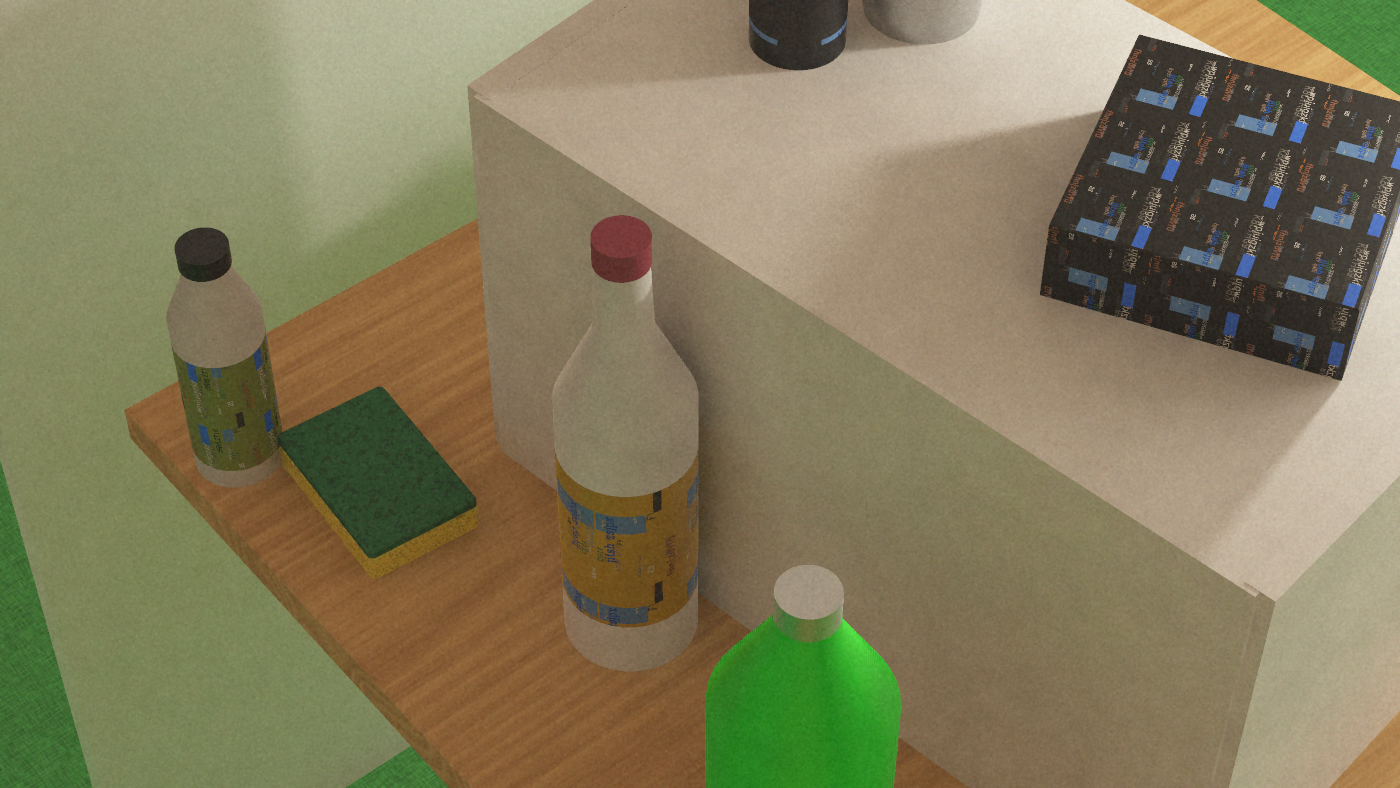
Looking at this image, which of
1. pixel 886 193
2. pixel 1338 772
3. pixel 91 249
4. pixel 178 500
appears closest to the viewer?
pixel 886 193

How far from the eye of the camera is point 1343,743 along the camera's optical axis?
4.755ft

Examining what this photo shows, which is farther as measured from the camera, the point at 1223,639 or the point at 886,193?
the point at 886,193

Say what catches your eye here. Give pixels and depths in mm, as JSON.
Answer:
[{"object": "box", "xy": [1231, 206], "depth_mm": 1309}, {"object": "bottle", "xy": [627, 469], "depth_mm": 1404}]

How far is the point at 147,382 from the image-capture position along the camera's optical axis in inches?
77.52

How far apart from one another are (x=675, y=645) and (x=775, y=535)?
10.2 centimetres

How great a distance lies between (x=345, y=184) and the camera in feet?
6.508

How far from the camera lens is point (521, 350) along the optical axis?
5.097 feet

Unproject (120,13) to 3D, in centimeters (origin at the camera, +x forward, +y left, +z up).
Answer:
(174.7, 37.0, 24.3)

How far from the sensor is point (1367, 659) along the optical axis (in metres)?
1.393

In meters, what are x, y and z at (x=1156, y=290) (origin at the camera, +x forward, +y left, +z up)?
(1.303, -0.217, 0.049)

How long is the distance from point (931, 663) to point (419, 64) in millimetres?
724

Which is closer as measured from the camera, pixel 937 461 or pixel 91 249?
pixel 937 461

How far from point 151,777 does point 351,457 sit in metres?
0.751

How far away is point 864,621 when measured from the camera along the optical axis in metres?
1.456

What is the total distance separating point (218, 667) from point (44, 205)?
0.550 metres

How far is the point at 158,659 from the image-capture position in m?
2.169

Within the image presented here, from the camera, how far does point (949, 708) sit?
1445mm
